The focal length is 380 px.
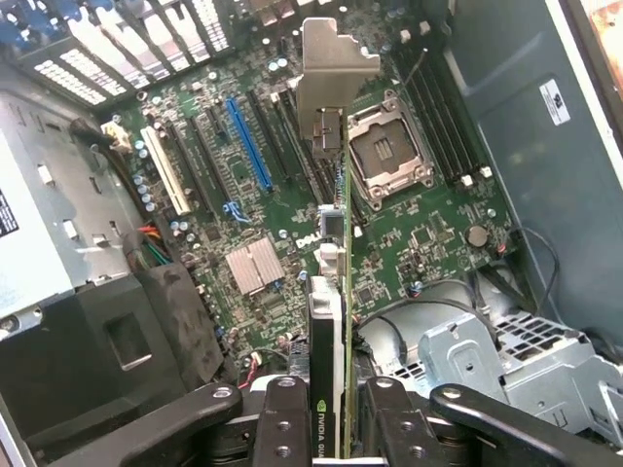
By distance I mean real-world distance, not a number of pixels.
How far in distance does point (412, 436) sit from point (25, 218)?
0.788ft

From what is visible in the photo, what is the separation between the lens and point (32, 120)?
257 mm

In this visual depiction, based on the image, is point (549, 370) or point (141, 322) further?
point (549, 370)

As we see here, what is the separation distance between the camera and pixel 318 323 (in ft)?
0.404

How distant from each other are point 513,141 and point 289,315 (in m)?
0.254

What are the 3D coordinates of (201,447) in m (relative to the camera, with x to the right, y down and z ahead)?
(-0.027, 0.051, 0.092)

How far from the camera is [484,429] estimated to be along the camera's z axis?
89 millimetres

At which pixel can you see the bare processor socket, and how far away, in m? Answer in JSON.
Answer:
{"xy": [389, 157], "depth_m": 0.368}

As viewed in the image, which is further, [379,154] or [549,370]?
[379,154]

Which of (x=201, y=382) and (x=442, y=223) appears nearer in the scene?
(x=201, y=382)

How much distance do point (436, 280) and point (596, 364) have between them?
0.143 meters

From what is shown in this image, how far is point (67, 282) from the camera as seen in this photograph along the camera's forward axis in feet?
0.726

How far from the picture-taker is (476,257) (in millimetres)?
375

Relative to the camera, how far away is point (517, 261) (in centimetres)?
38.7

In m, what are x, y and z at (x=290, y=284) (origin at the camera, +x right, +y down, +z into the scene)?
(-0.019, 0.045, 0.370)

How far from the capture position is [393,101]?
1.197 feet

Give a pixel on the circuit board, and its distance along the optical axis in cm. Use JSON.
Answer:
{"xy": [428, 234], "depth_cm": 37.3}

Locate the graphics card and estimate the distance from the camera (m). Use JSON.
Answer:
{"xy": [326, 332], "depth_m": 0.123}

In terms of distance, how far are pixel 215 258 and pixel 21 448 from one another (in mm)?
195

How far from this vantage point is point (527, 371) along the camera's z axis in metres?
0.298
